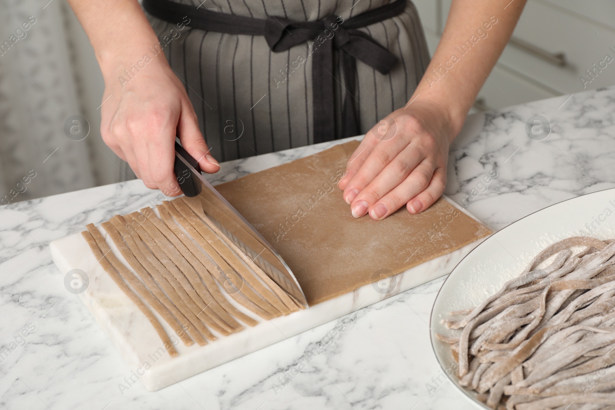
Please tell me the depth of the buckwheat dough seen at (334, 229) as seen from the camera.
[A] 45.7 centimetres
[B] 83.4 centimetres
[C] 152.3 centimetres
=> B
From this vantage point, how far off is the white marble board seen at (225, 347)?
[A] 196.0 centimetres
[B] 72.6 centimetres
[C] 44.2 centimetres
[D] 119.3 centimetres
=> B
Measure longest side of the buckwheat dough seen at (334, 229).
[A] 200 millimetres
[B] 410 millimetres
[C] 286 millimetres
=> C
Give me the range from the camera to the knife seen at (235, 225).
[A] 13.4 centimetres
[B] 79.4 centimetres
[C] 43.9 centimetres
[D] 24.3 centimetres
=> B
